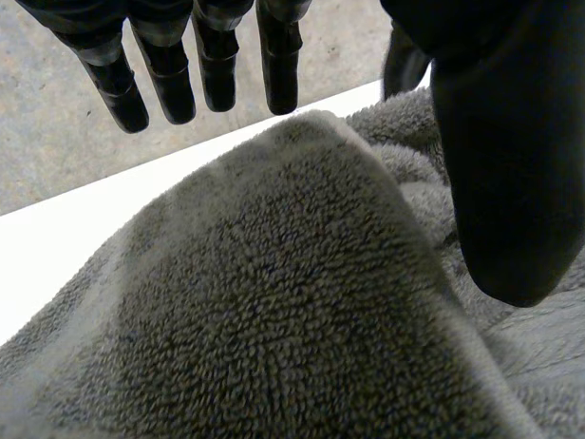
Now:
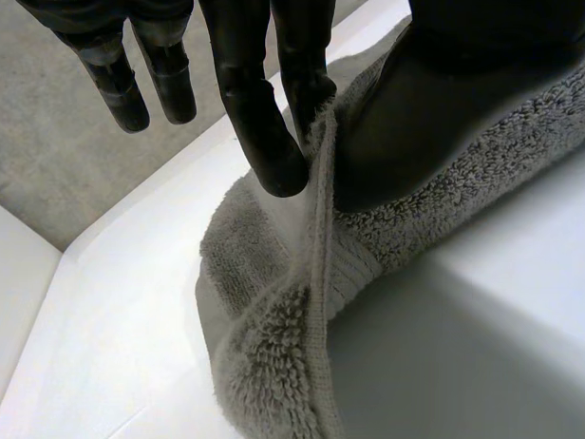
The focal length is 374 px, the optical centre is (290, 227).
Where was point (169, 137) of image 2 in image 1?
[63, 171]
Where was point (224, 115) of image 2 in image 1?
[136, 166]
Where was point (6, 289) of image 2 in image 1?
out of view
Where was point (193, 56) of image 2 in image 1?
hidden
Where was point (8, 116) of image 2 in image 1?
out of view
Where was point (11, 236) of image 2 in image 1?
out of view
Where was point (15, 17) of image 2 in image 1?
out of view
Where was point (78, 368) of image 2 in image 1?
out of view
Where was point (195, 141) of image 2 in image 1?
[92, 184]
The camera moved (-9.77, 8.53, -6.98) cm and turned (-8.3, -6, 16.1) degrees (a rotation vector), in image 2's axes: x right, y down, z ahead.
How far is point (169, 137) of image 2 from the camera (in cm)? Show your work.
Same point in image 1: (63, 171)
Lens distortion: small
Corrected for the turn = (63, 171) rotated by (8.3, 6, -16.1) degrees = (96, 178)
Shift in x = 96 - 169 = -73 px
Pixels from centre = 96 - 290 = -194 px
Depth = (focal length * move right - pixels from centre * move ahead) / shift = (374 * (-9.77) - (-194) * (-6.98)) / (-73) = (-3653.98 - 1354.12) / (-73) = -5008.1 / (-73) = 68.6 cm
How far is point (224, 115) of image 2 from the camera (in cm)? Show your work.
Same point in image 1: (136, 166)
Lens distortion: small
Corrected for the turn = (136, 166) rotated by (8.3, 6, -16.1) degrees = (158, 153)
Shift in x = 158 - 224 = -66 px
Pixels from centre = 158 - 290 = -132 px
Depth = (focal length * move right - pixels from centre * move ahead) / shift = (374 * (-9.77) - (-132) * (-6.98)) / (-66) = (-3653.98 - 921.36) / (-66) = -4575.34 / (-66) = 69.3 cm
